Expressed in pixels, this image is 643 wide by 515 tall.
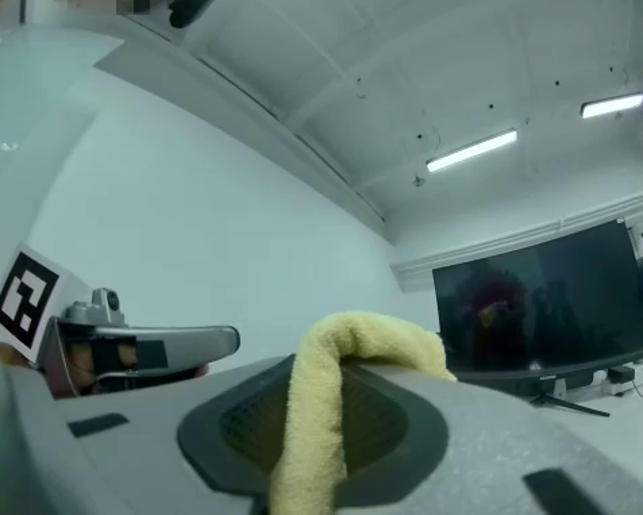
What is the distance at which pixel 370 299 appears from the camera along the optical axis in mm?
2636

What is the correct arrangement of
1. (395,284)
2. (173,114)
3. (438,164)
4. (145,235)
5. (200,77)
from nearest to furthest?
(145,235) < (173,114) < (200,77) < (438,164) < (395,284)

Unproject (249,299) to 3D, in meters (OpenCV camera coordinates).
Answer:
(-0.480, 0.281, 1.296)

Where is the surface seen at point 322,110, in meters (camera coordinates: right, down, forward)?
(0.021, -1.941, 2.340)

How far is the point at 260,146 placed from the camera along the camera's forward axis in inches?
86.58

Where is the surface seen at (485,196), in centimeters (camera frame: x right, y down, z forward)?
(286.8, -104.9, 294.3)

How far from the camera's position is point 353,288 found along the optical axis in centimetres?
235.8

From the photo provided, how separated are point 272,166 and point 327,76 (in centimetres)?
137.0

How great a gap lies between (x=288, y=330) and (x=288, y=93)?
2.74 meters

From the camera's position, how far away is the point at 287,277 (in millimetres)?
1622

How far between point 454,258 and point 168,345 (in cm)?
384.3

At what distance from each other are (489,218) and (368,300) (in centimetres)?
257.1

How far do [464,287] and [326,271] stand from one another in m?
1.53

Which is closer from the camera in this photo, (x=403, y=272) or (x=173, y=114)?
(x=173, y=114)

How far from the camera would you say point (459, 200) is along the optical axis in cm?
327.1

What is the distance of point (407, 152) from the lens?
9.318ft

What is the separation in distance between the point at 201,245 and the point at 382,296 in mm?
2551

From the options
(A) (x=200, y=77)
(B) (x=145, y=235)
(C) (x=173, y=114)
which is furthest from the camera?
(A) (x=200, y=77)

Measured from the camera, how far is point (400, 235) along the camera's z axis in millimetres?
4019

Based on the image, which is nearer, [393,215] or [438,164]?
[438,164]

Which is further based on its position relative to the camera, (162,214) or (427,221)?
(427,221)

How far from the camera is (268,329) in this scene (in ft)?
4.40

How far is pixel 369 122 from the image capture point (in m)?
2.46
